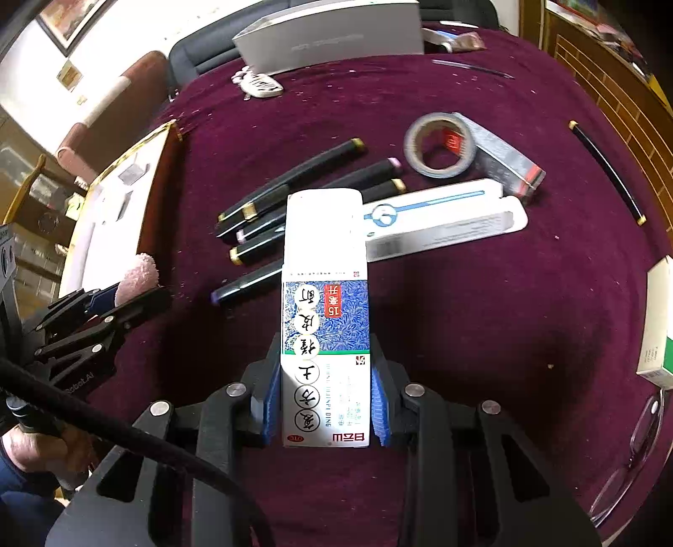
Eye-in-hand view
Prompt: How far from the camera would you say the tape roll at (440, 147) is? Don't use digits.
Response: twenty centimetres

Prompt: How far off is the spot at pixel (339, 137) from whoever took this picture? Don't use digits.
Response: twenty-three centimetres

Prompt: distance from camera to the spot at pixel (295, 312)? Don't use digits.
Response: ten centimetres

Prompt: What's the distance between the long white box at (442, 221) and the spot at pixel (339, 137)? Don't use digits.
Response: fourteen centimetres

